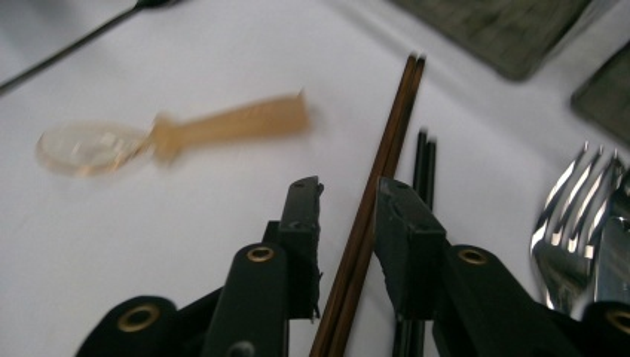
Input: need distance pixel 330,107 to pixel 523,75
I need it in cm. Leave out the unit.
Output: 10.0
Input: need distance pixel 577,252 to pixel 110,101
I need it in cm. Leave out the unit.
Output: 24.2
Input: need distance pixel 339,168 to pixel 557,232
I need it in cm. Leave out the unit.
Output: 9.8
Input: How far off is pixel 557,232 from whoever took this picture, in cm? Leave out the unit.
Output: 13.6
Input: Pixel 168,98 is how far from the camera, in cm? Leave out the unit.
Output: 18.1
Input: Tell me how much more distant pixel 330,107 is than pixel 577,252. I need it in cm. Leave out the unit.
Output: 4.0
